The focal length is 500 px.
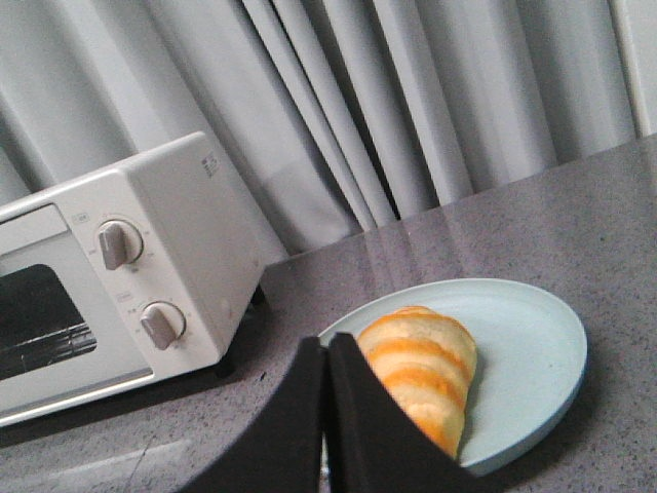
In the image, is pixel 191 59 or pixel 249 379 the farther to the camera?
pixel 191 59

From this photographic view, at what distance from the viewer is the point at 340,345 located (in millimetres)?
105

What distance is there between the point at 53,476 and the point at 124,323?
0.436 ft

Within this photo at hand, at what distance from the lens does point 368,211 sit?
700 mm

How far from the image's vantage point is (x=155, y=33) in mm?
668

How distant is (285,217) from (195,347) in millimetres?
340

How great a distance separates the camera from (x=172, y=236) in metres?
0.408

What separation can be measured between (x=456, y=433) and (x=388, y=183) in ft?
1.528

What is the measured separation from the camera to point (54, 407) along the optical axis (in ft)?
1.470

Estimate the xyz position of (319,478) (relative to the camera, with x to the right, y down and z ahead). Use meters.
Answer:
(-0.002, 0.031, 0.065)

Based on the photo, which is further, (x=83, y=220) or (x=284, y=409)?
(x=83, y=220)

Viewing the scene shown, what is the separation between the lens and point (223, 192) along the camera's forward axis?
542 millimetres

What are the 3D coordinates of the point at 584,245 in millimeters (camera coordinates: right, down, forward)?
(218, 9, 437)

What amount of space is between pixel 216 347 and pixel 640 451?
303mm

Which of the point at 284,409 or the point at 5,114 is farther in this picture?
the point at 5,114

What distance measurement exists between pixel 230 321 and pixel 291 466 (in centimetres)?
40.3

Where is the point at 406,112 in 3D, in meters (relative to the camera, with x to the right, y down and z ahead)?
(0.099, -0.167, 0.680)

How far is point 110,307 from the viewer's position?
41.9 cm

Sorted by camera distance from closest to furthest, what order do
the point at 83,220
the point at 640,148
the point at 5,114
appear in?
the point at 83,220
the point at 640,148
the point at 5,114

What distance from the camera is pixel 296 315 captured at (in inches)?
20.50

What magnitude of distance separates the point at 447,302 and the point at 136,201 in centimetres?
25.6

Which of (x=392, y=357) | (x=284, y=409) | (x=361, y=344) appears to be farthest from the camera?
(x=361, y=344)

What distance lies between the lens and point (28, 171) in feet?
2.409
